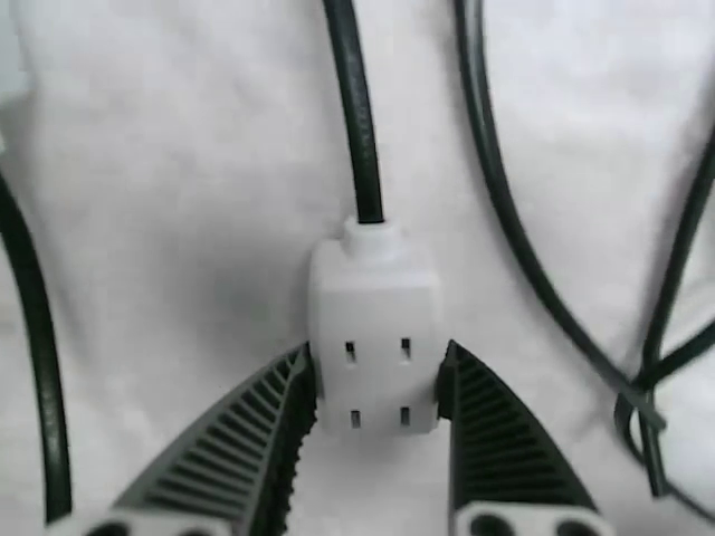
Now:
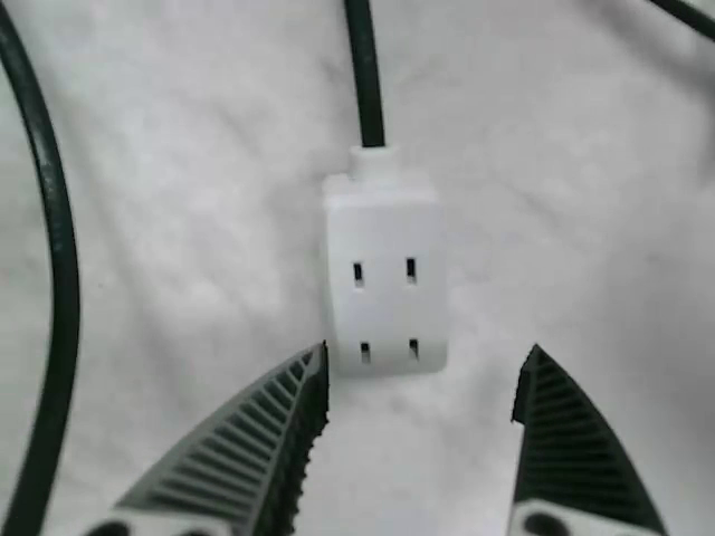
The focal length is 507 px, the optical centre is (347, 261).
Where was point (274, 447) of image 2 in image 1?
on the gripper
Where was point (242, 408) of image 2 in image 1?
on the gripper
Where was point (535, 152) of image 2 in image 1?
hidden
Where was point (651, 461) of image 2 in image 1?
out of view
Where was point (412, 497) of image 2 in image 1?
out of view
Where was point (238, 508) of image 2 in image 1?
on the gripper
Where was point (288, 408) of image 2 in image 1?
on the gripper
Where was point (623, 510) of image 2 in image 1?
on the gripper
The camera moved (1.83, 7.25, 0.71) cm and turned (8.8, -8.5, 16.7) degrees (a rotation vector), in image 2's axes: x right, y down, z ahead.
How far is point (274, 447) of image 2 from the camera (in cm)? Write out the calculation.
In image 1: it moves with the camera, so can't triangulate
Depth ≈ 9.5 cm
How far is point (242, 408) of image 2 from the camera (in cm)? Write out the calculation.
In image 1: it moves with the camera, so can't triangulate
Depth ≈ 10.2 cm
